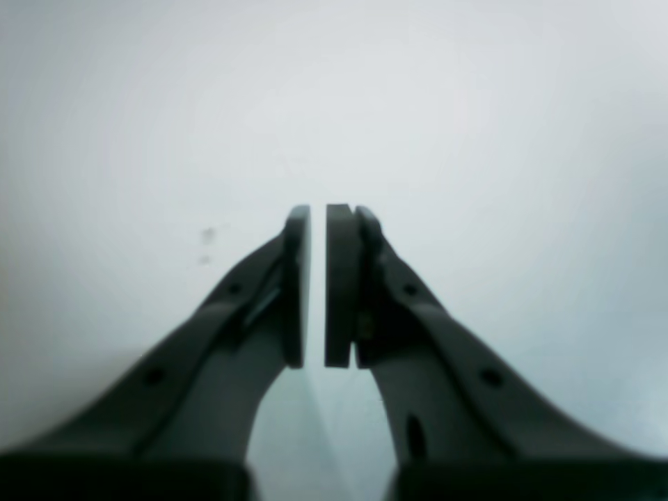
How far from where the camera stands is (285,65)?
29.9 cm

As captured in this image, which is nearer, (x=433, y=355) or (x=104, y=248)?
(x=433, y=355)

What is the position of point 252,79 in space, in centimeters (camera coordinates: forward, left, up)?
(29.0, 6.3, 13.1)

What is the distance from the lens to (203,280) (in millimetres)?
188

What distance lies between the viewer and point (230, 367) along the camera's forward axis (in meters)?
0.073

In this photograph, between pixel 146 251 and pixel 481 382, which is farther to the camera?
pixel 146 251

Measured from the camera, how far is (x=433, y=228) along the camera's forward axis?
0.200 m

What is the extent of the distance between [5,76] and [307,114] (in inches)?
11.37

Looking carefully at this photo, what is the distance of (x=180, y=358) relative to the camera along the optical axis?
6.5 cm

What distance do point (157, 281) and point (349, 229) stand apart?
131 millimetres

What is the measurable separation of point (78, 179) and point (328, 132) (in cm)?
16.3

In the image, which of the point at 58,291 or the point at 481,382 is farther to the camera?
the point at 58,291

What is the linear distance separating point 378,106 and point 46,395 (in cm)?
24.4

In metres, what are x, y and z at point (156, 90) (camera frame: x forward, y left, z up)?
(0.292, 0.138, 0.124)

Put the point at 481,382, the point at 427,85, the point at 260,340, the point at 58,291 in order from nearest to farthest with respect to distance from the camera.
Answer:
the point at 481,382 → the point at 260,340 → the point at 58,291 → the point at 427,85

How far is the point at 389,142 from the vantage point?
0.240 m

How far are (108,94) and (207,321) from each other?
301 millimetres

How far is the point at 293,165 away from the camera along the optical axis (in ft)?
0.762

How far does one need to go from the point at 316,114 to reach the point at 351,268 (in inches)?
7.67

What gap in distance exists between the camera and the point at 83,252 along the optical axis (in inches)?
7.97

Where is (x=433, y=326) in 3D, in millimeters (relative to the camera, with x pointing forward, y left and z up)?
(73, -19, -15)

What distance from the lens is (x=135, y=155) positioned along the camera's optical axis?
0.247 m

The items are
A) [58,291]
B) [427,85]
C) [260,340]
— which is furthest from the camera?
[427,85]
